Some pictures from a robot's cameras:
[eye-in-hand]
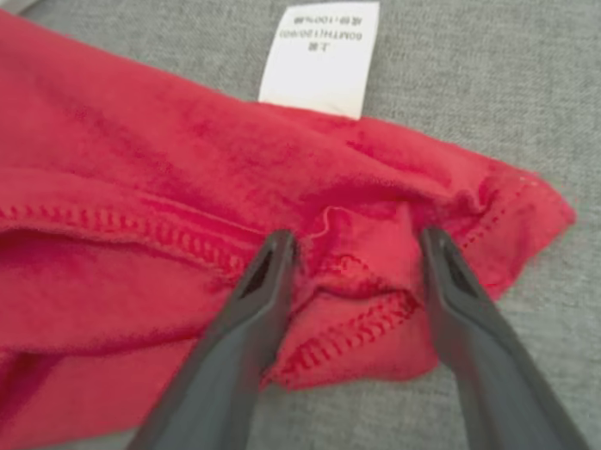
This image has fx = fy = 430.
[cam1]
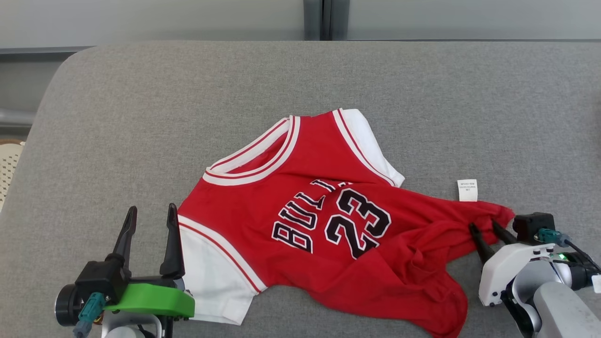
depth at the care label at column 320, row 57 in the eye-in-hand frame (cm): 11
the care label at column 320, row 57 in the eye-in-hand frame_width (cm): 3
